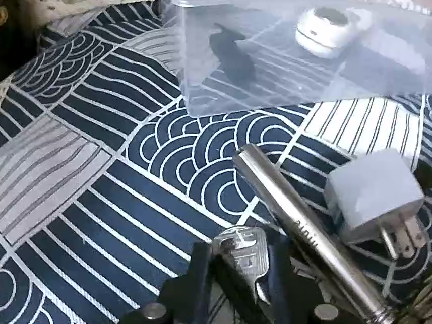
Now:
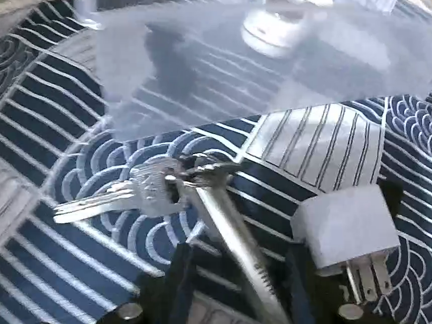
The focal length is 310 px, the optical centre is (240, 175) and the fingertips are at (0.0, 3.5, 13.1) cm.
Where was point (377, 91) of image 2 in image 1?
[415, 89]
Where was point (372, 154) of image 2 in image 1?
[412, 139]
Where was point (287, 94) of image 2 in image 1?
[336, 88]
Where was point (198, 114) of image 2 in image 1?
[260, 99]
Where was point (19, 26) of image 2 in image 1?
[89, 25]
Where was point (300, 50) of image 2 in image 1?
[346, 52]
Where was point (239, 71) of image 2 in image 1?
[293, 67]
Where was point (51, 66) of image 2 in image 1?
[125, 57]
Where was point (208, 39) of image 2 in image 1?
[265, 40]
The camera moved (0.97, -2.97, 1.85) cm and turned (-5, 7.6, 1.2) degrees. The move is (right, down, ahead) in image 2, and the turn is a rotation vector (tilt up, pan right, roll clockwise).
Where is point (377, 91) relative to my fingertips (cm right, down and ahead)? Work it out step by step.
Same point in image 1: (415, 89)
Lens distortion: too large to triangulate
Estimated depth ~ 20.3 cm
Right of the camera ~ 9.9 cm
Down from the camera ~ -6.0 cm
Offset = (right, down, depth) - fingertips = (9.9, -6.0, 20.3) - (0.0, 3.5, 13.1) = (9.9, -9.5, 7.2) cm
Between the fingers? no
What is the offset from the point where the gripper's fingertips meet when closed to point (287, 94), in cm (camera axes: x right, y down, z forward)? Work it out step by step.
Same point in image 1: (336, 88)
Lens distortion: too large to triangulate
Estimated depth ~ 16.7 cm
Right of the camera ~ 2.6 cm
Down from the camera ~ -4.5 cm
Offset = (right, down, depth) - fingertips = (2.6, -4.5, 16.7) - (0.0, 3.5, 13.1) = (2.6, -8.0, 3.6) cm
Between the fingers? no
